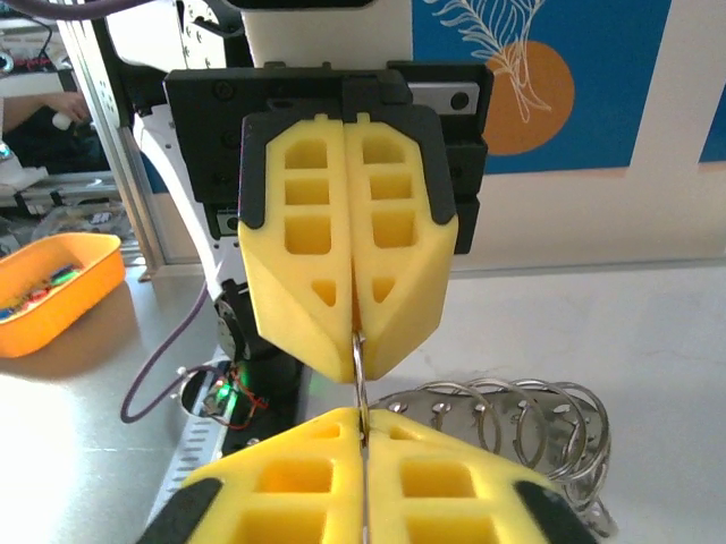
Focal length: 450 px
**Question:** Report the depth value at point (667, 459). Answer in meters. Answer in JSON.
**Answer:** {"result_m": 0.410}

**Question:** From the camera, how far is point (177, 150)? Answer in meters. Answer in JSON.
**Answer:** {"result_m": 0.426}

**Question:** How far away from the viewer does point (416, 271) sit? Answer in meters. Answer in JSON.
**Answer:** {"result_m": 0.094}

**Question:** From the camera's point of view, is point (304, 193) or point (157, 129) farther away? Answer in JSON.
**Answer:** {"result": "point (157, 129)"}

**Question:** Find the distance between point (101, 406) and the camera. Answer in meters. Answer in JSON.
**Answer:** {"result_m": 0.503}

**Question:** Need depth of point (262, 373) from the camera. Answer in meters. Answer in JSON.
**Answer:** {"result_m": 0.464}

